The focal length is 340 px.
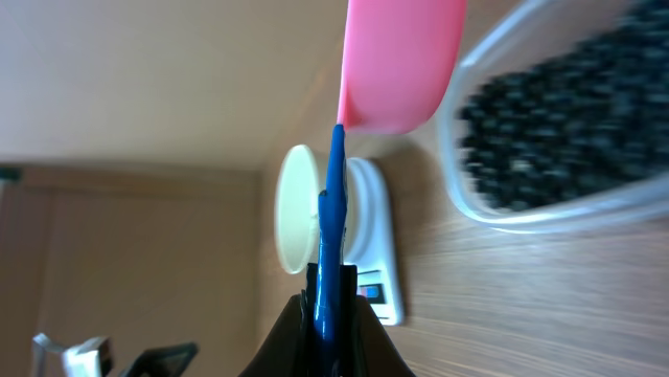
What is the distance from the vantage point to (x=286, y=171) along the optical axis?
0.503 meters

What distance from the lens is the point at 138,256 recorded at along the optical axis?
3.448ft

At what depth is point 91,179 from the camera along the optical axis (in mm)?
1052

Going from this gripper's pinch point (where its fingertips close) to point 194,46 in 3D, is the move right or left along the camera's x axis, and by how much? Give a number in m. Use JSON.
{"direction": "left", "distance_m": 0.248}

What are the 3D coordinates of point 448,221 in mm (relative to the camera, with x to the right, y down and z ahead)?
(115, 33, 328)

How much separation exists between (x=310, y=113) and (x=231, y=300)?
27.92 inches

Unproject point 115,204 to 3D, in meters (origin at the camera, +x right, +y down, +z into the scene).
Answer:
(-0.678, 0.053, 1.059)

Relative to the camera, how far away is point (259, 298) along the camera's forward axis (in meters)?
1.092

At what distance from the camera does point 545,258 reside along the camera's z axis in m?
0.238

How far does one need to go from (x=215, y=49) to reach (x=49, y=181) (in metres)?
0.786

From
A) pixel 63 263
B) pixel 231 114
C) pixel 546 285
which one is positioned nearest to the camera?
pixel 546 285

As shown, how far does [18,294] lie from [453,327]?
3.840ft

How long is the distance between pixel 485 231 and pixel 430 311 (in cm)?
10.9

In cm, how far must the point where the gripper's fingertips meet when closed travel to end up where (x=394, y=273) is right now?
30.8

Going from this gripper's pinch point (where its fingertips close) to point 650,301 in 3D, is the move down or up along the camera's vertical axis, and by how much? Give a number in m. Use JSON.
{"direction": "down", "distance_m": 0.027}

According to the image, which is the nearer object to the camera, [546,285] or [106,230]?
[546,285]

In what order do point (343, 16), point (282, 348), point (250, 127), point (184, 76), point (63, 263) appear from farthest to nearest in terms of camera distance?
point (63, 263) > point (250, 127) > point (184, 76) > point (343, 16) > point (282, 348)

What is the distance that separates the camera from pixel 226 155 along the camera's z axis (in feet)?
3.564

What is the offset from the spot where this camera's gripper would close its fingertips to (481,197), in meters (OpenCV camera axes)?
(0.092, -0.029, 0.111)

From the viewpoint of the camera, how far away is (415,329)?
36.4 centimetres

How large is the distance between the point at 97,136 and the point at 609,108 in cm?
108.3

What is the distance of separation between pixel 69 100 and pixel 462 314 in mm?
886

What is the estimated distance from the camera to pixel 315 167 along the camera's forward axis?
15.31 inches

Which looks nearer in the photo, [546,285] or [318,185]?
[546,285]

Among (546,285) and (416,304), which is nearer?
(546,285)

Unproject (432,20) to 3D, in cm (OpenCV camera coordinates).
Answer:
(3.4, -5.6, 11.3)

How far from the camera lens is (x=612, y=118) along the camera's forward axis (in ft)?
0.541
